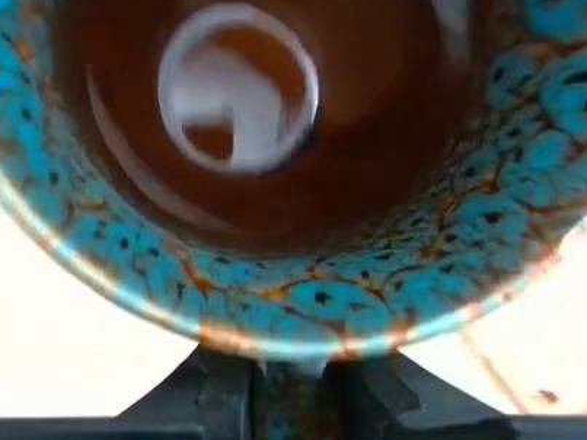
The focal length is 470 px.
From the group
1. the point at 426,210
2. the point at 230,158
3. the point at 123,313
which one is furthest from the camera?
the point at 123,313

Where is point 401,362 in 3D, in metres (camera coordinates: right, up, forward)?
(0.016, -0.022, 0.074)

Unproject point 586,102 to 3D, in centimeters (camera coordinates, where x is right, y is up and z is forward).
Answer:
(5.0, 2.0, 8.7)

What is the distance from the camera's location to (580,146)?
0.276 ft

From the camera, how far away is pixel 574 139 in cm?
8.6

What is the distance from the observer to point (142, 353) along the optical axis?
0.186m

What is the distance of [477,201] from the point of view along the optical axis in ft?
0.305

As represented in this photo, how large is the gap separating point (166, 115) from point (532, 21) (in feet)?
0.313

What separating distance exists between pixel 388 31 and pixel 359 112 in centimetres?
2.3

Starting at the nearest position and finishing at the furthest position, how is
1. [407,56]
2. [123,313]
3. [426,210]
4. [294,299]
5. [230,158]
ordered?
[294,299], [426,210], [407,56], [230,158], [123,313]

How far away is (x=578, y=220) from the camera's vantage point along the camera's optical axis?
0.251 ft

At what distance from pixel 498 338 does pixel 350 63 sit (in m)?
0.157

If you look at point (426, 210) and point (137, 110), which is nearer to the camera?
point (426, 210)

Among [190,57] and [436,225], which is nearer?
[436,225]

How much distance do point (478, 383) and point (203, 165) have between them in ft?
0.577

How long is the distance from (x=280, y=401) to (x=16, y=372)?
0.150 m

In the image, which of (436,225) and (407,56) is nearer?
(436,225)

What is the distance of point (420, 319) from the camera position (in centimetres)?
6.8

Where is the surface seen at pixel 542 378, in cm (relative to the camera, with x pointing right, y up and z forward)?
(12.2, -7.8, 24.3)

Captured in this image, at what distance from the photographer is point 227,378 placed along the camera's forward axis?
0.066 m

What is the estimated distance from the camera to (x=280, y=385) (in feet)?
0.248

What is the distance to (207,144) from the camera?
5.82 inches

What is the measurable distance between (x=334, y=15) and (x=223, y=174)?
55 millimetres
